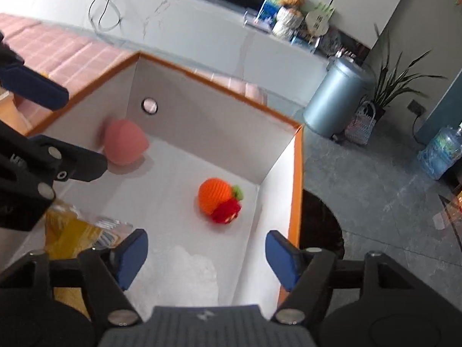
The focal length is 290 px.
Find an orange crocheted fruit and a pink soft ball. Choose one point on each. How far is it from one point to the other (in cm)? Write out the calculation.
Orange crocheted fruit: at (218, 200), depth ≈ 30.6 cm
Pink soft ball: at (125, 147), depth ≈ 31.4 cm
Gap across the image ≈ 11.9 cm
Depth gap = 31.4 - 30.6 = 0.8 cm
Distance = sqrt(gap across the image^2 + depth gap^2) = sqrt(11.9^2 + 0.8^2) = 11.9 cm
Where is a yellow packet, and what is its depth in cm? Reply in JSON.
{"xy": [75, 235], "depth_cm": 21.6}
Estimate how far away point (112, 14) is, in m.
1.351
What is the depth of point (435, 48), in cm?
135.0
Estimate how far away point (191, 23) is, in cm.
135.6
